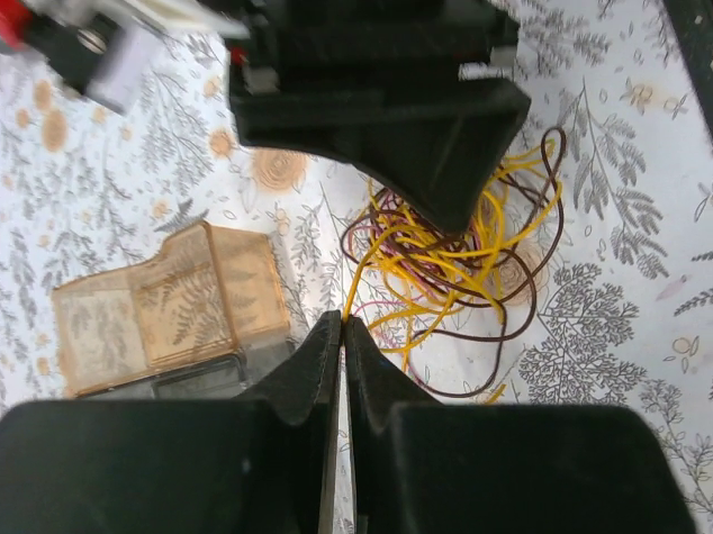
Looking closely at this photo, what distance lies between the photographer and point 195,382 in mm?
349

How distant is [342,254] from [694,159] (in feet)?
0.644

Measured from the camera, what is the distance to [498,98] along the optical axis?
0.494 feet

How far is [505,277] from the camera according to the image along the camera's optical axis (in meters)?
0.253

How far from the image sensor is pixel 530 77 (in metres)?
0.246

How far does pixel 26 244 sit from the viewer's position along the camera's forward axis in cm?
44.1

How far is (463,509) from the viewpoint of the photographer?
29 mm

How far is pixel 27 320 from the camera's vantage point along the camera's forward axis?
443 millimetres

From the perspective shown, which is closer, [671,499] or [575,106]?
[671,499]

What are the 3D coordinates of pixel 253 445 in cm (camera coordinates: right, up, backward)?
(-0.7, -1.3, -3.2)

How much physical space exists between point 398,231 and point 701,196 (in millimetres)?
150

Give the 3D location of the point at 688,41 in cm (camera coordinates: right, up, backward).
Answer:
(16.2, 11.0, -21.8)

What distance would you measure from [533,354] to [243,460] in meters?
0.245

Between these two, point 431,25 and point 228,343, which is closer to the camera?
point 431,25

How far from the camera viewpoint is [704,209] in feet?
0.707

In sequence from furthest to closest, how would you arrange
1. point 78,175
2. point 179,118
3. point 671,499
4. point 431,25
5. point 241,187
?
point 78,175, point 179,118, point 241,187, point 431,25, point 671,499

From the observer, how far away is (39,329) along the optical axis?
0.434 m

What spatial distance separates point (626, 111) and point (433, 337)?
0.524ft

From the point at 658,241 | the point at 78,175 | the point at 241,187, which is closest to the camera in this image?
the point at 658,241

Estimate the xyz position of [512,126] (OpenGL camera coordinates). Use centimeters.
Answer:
(5.6, 5.1, -16.1)

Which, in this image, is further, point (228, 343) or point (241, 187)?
point (241, 187)

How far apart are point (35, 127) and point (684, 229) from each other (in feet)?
1.774

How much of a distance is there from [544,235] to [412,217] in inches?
2.90
